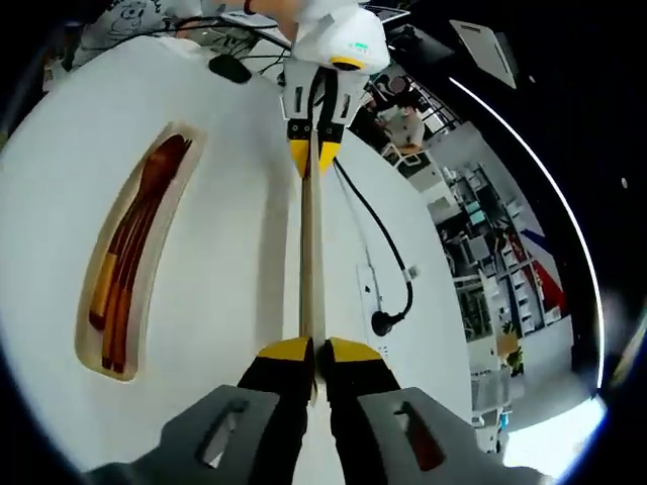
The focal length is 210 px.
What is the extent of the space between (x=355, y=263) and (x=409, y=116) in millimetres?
2110

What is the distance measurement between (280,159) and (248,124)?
0.256ft

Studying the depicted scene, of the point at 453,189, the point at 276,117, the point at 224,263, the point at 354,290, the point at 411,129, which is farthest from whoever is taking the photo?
the point at 453,189

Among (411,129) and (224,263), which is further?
(411,129)

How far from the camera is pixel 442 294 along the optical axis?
0.533 meters

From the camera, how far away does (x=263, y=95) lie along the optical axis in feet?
1.131

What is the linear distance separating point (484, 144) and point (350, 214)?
5.324 m

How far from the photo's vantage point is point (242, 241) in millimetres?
195

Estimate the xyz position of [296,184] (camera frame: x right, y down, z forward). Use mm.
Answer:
(-34, -81, 291)

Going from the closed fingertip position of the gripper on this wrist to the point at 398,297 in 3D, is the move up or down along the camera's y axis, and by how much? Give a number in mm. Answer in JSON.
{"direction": "down", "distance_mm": 43}

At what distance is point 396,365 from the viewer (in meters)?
0.269

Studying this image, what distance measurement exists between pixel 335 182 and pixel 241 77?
11.28 inches

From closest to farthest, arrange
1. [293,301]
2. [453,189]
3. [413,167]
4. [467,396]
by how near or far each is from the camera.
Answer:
1. [293,301]
2. [467,396]
3. [413,167]
4. [453,189]

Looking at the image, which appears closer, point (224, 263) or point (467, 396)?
point (224, 263)

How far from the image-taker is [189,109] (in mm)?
206

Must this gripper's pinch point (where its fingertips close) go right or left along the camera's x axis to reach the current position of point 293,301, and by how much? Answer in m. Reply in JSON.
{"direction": "left", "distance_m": 0.039}

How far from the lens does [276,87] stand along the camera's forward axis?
15.78 inches

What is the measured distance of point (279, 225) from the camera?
0.237 m

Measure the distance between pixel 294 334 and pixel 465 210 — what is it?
3.844 metres

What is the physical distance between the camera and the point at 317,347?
10.8 cm

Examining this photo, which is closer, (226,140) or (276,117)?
(226,140)

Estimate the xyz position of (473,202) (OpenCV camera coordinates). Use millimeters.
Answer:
(2564, -658, 2875)

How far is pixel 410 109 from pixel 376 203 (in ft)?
6.492

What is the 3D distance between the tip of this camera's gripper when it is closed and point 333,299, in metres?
0.116

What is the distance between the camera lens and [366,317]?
0.880 ft

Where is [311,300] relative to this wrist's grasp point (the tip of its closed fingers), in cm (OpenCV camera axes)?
(-1.7, -1.9, 0.0)

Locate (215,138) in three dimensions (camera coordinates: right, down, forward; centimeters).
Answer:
(-13.2, -12.9, 22.1)
